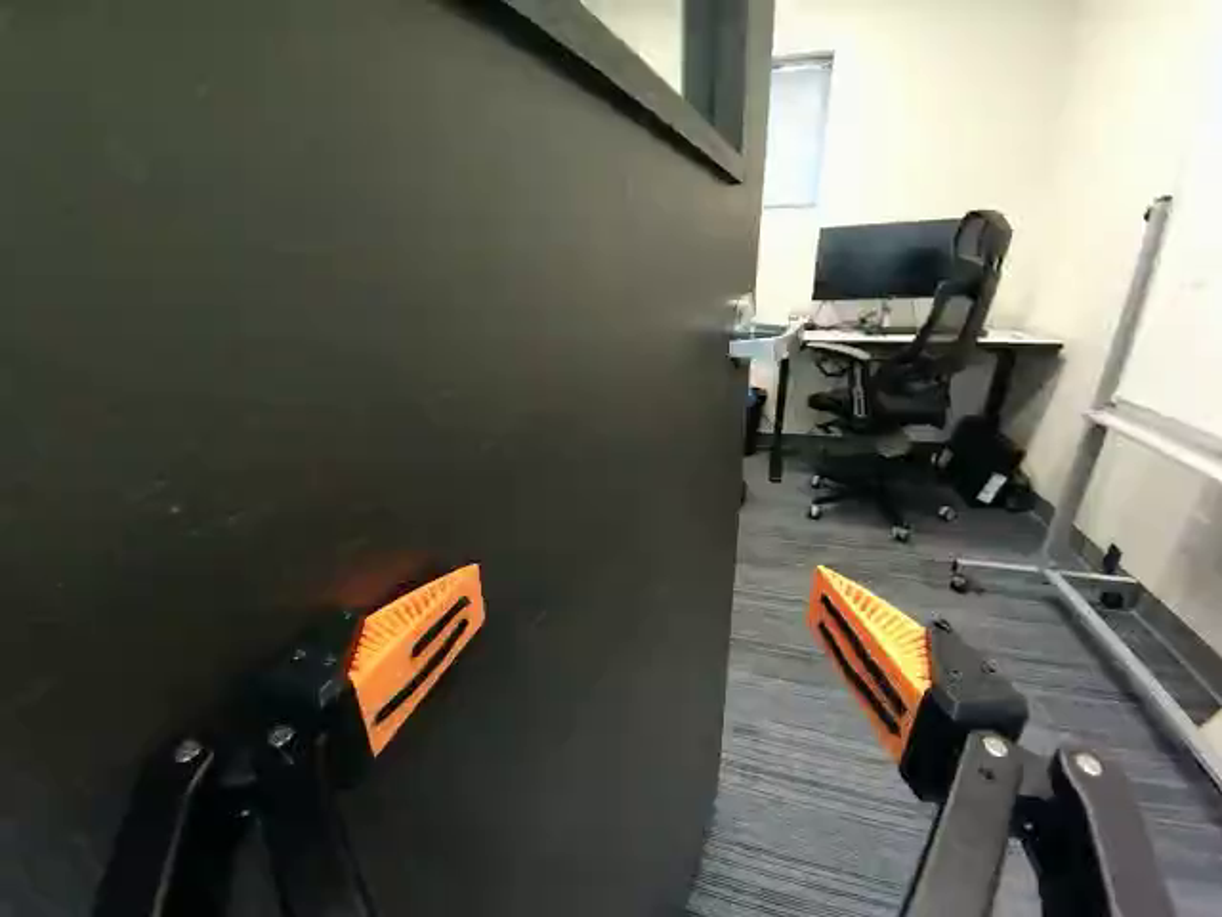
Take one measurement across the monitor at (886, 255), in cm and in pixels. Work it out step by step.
Real span: about 35.1 cm
Opposite edges: (885, 225), (888, 297)
Apparent span = sqrt((888 - 885)^2 + (297 - 225)^2) = 72 px
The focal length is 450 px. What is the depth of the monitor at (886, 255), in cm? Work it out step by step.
Distance = focal length * real span / apparent span = 450 * 35.1 / 72 = 219.4 cm
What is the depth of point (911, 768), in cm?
11.6
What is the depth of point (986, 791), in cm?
9.3
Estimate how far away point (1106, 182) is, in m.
1.789
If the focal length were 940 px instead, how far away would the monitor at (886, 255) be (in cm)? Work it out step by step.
Distance = focal length * real span / apparent span = 940 * 35.1 / 72 = 458.2 cm
